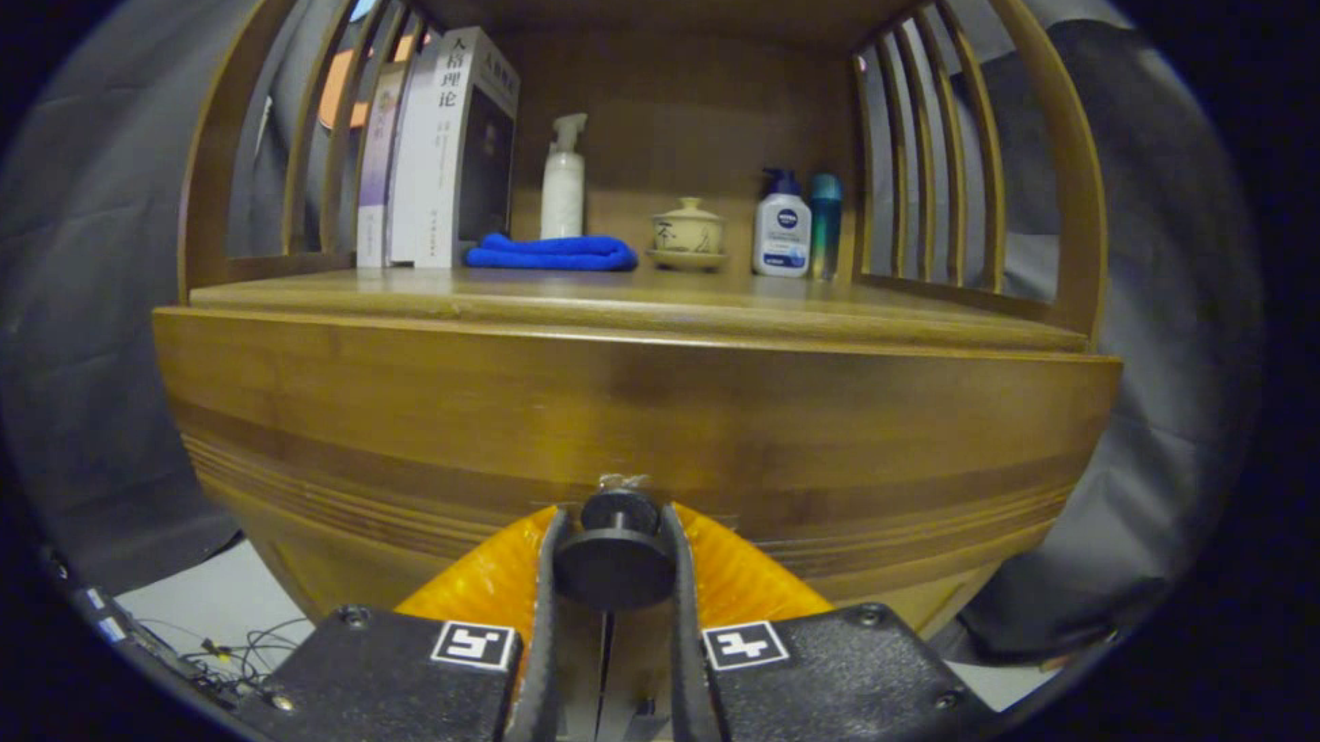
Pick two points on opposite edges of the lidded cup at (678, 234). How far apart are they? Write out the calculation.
Actual span ≈ 6.8 cm
Edge pixels: (653, 234), (723, 234)
Span in pixels = 723 − 653 = 70 px
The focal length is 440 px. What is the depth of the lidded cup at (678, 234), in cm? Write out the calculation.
Depth = focal length × actual span / span in pixels = 440 × 6.8 / 70 = 42.7 cm
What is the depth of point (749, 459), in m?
0.15
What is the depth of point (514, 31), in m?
0.41
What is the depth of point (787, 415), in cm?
15.0
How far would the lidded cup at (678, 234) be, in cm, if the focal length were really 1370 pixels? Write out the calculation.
Depth = focal length × actual span / span in pixels = 1370 × 6.8 / 70 = 133.1 cm
